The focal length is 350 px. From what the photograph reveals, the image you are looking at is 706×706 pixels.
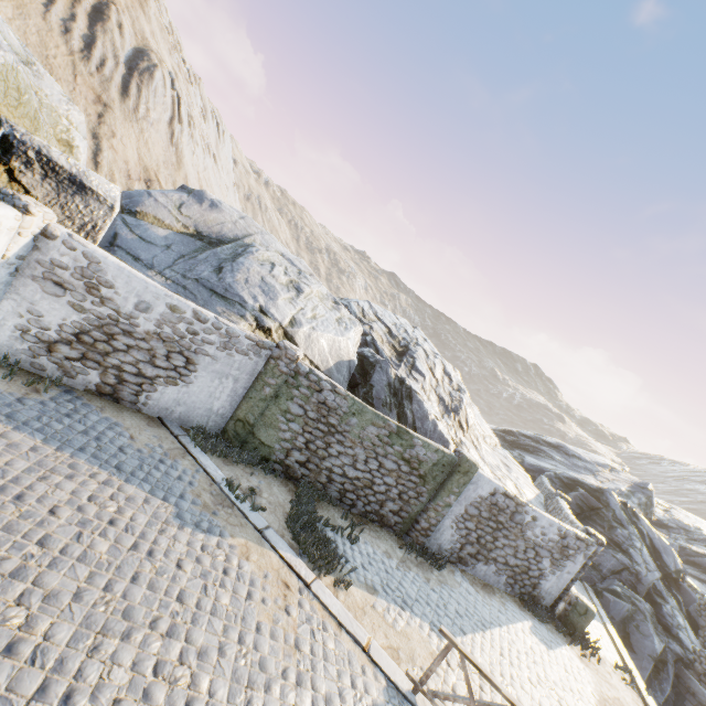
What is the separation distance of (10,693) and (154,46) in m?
45.7

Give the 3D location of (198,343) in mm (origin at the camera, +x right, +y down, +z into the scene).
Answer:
(-3787, -229, 8625)

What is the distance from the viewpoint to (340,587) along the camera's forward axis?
290 inches

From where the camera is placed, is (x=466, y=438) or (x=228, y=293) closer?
(x=228, y=293)

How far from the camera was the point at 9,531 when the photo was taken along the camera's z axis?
15.2 ft

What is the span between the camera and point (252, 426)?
9.47 m

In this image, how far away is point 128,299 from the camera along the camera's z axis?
782 cm

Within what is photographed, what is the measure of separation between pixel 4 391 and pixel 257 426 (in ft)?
16.7

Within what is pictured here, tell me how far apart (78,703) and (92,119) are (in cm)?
3063

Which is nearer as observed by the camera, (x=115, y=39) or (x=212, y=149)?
(x=115, y=39)

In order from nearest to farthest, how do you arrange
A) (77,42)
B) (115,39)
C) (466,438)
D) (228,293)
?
(228,293)
(466,438)
(77,42)
(115,39)

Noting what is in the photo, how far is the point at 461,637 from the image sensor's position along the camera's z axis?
827cm

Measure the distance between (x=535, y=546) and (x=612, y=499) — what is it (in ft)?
41.8

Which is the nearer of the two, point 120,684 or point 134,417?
point 120,684

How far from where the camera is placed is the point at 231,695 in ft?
14.6

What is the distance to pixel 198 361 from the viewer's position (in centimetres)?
876

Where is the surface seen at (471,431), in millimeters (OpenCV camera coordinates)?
(6577, 4374, 19578)

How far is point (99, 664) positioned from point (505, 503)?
10571 millimetres

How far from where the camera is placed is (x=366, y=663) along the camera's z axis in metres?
6.09

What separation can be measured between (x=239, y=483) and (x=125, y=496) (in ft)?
7.38

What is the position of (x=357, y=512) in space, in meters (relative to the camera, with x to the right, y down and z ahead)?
(0.15, 4.73, 10.48)

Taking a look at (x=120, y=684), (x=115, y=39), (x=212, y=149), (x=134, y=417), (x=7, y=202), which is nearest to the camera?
(x=120, y=684)

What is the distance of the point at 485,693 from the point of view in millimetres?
7121
